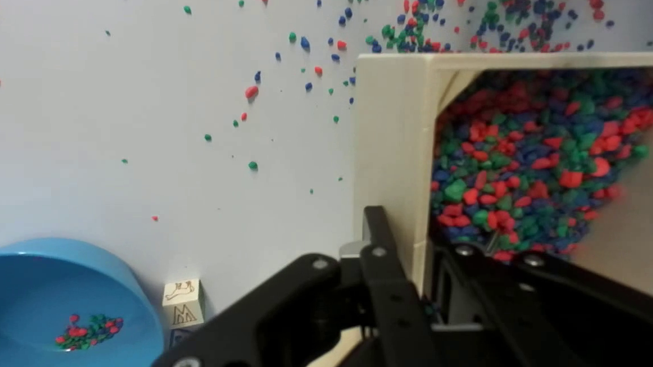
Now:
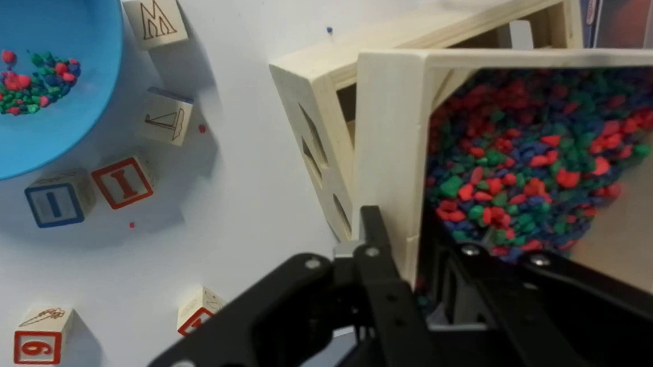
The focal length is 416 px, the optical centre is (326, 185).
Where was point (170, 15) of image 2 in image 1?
[196, 313]
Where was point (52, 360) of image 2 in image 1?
out of view
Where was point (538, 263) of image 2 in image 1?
on the gripper
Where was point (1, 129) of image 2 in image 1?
[66, 361]
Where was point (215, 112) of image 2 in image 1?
hidden
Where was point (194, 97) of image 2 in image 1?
hidden
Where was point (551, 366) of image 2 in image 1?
on the gripper
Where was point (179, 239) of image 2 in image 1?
out of view
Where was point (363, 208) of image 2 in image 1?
on the gripper
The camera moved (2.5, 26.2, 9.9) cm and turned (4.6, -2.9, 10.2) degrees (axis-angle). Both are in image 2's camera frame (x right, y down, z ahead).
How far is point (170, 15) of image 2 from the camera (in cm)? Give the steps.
Same point in image 1: (196, 313)
Lens distortion: small
Corrected for the turn = (196, 313) rotated by (-4.6, 2.9, -10.2) degrees = (243, 368)
Shift in y = 368 - 15 = 353 px
Pixels from centre = 368 - 185 = 183 px
Depth = (focal length · move down - pixels from centre · move ahead) / shift = (416 · 26.2 - 183 · 9.9) / 353 = (10899.2 - 1811.7) / 353 = 9087.5 / 353 = 25.7 cm
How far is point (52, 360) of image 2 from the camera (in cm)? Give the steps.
Same point in image 1: out of view, so can't triangulate
Depth ≈ 31.0 cm
